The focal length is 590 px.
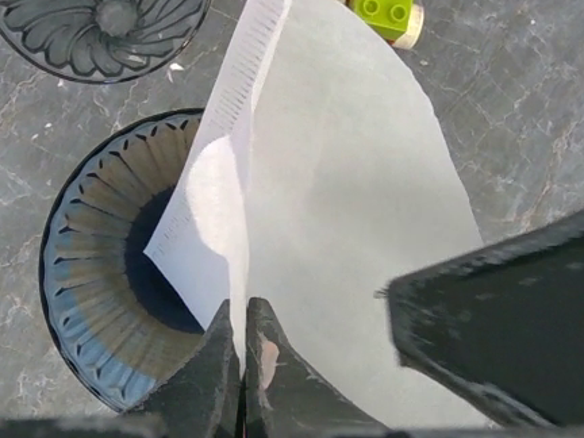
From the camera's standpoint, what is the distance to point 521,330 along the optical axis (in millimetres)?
85

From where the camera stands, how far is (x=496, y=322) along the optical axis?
0.088m

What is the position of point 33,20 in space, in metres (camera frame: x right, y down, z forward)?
(-0.127, -0.097, 0.279)

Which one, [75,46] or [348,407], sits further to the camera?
[75,46]

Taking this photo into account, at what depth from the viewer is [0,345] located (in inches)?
13.50

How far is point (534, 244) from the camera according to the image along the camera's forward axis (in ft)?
0.284

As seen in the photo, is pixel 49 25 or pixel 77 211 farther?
pixel 49 25

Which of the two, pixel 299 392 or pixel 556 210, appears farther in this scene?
pixel 556 210

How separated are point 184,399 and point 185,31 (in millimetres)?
234

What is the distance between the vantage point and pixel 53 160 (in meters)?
0.346

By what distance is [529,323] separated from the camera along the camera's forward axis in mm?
85

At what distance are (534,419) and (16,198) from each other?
0.332 m

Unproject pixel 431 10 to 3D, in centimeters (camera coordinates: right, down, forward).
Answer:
(8.9, -13.4, 38.6)

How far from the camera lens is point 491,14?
15.50 inches

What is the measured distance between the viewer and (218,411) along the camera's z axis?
0.078 metres

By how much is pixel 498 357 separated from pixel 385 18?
280mm

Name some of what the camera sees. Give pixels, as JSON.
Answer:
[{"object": "coffee filter", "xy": [333, 166]}]

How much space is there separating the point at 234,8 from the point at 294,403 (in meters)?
0.326
